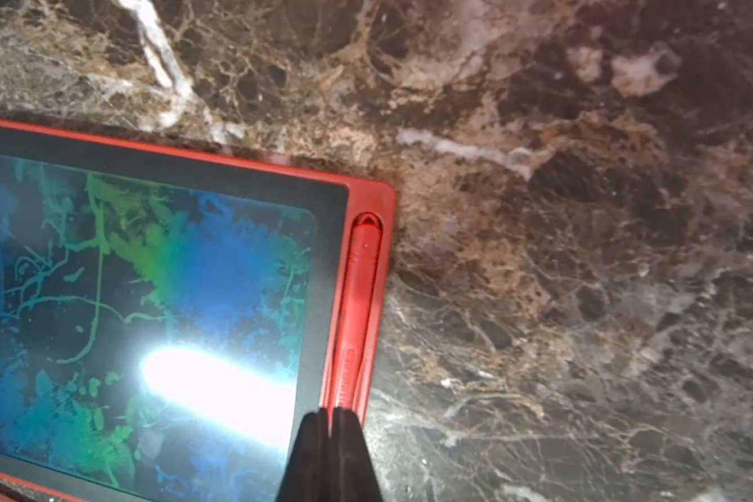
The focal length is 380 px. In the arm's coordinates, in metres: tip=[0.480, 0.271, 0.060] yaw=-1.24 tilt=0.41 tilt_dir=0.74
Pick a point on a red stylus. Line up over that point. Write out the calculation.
Red stylus: pixel (360, 274)
Going straight down, the gripper lands at: (343, 363)
Error right in the picture ≈ 0.005 m
Error up in the picture ≈ 0.029 m
Picture right, in the arm's axes = (cos(yaw), sin(yaw)) = (cos(-1.24), sin(-1.24)) = (0.325, -0.946)
Picture up, in the arm's axes = (-sin(yaw), cos(yaw)) = (0.946, 0.325)
Move = error right × picture right + error up × picture up = 0.005 × (0.325, -0.946) + 0.029 × (0.946, 0.325) = (0.029, 0.005) m
Goal = tip + move = (0.480, 0.271) + (0.029, 0.005) = (0.509, 0.276) m
Distance to move = √(0.029² + 0.005²) = 0.029 m
Lined up already (within 0.02 m)? 0.029 ≥ 0.02, so no
